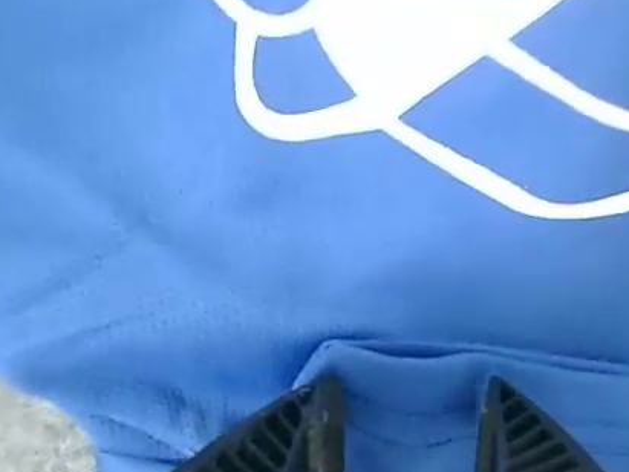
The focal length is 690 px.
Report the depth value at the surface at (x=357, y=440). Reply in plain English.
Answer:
The surface at (x=357, y=440) has a depth from the camera of 13.3 cm.
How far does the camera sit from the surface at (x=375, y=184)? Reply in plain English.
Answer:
The distance between the lens and the surface at (x=375, y=184) is 12.7 cm.
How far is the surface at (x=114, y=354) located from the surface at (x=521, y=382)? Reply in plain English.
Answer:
The surface at (x=114, y=354) and the surface at (x=521, y=382) are 7.8 cm apart.
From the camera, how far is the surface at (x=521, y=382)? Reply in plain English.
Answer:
Measured from the camera, the surface at (x=521, y=382) is 12.7 cm away.
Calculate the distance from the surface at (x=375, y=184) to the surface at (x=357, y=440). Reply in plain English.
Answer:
The estimated distance from the surface at (x=357, y=440) to the surface at (x=375, y=184) is 5.0 cm.
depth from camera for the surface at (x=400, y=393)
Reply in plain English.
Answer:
The surface at (x=400, y=393) appears at a camera distance of 13.0 cm.
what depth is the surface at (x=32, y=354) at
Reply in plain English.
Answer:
As far as I can tell, the surface at (x=32, y=354) is 13.7 cm from the camera.
